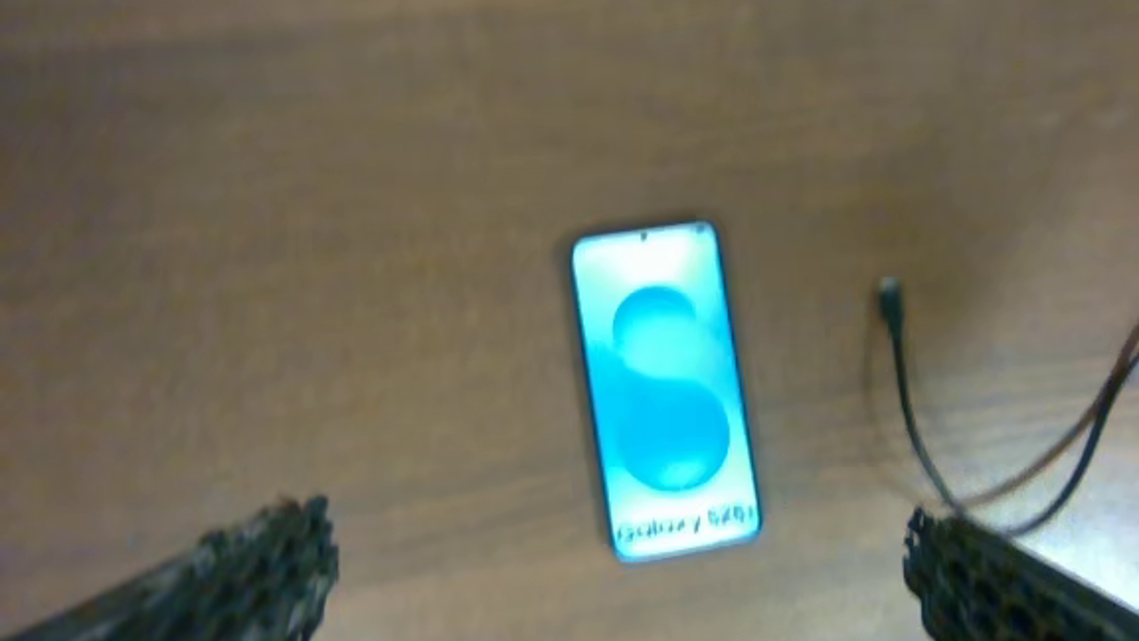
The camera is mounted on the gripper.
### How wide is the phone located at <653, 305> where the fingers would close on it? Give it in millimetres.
76 millimetres

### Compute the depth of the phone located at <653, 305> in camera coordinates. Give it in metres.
0.32 metres

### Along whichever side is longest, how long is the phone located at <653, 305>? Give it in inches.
6 inches

